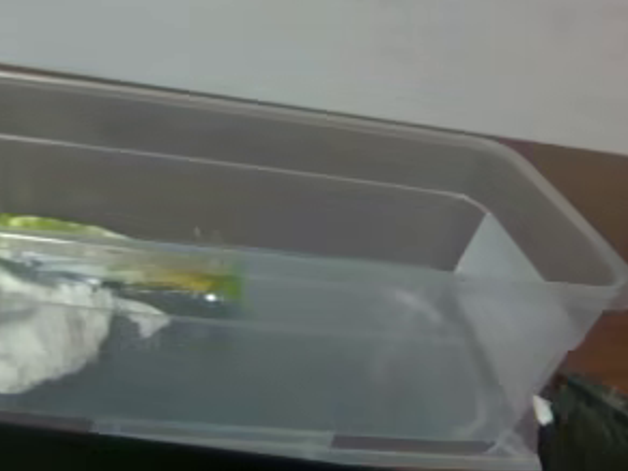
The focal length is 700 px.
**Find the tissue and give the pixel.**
(18, 327)

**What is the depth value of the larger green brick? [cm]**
I don't see any larger green brick in this image.

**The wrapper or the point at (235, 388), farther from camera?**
The point at (235, 388)

